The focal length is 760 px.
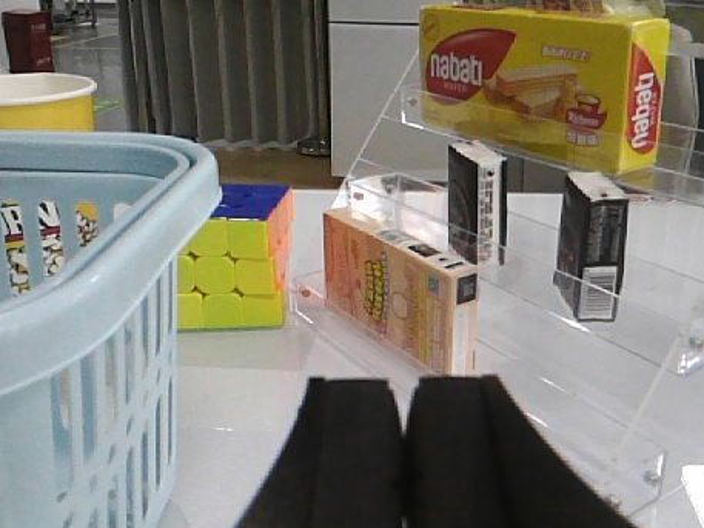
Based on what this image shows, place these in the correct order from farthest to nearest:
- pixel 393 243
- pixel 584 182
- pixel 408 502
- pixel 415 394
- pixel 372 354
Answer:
pixel 372 354 → pixel 393 243 → pixel 584 182 → pixel 415 394 → pixel 408 502

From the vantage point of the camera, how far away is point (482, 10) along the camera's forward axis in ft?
1.687

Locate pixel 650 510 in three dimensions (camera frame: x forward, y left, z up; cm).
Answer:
(39.5, -15.5, -12.7)

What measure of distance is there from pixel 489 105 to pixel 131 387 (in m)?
0.325

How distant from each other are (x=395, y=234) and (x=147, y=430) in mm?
237

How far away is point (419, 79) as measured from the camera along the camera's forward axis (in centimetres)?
58.4

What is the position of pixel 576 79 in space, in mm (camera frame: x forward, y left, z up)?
(457, -138, 114)

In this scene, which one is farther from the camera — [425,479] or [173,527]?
[173,527]

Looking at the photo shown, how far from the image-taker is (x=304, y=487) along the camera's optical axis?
89mm

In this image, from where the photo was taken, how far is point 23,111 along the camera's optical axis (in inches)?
21.07

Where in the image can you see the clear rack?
(641, 294)

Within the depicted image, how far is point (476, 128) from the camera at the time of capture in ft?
1.788

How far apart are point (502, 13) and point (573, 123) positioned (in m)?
0.093

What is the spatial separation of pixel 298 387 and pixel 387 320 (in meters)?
0.077

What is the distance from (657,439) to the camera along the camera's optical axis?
1.483 ft

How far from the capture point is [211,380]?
52.5 cm

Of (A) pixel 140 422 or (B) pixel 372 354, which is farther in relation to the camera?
(B) pixel 372 354

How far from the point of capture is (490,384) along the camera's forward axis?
111mm
